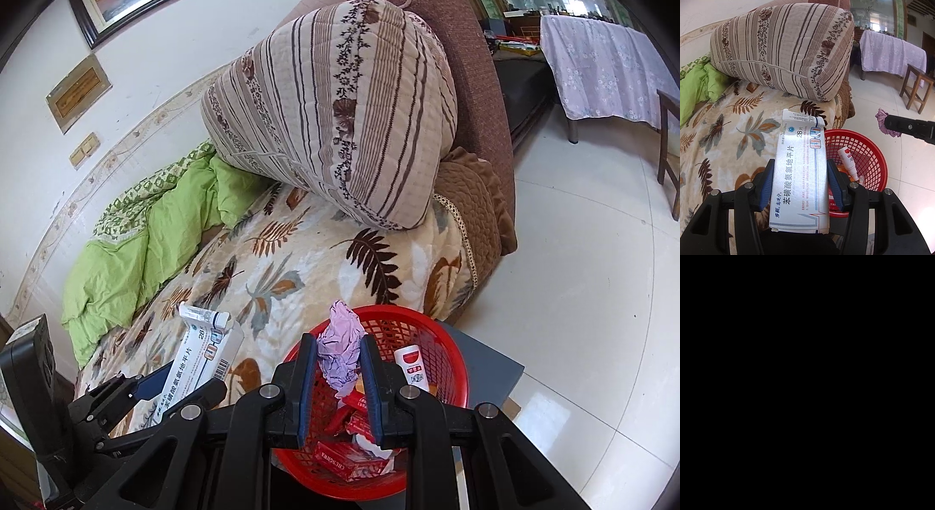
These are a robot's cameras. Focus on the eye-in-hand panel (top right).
The depth of the leaf-patterned cream blanket @ x=723, y=137 is 31.5 cm.
The depth of the surface at x=880, y=186 is 19.2 cm.
The depth of the surface at x=776, y=36 is 29.1 cm.
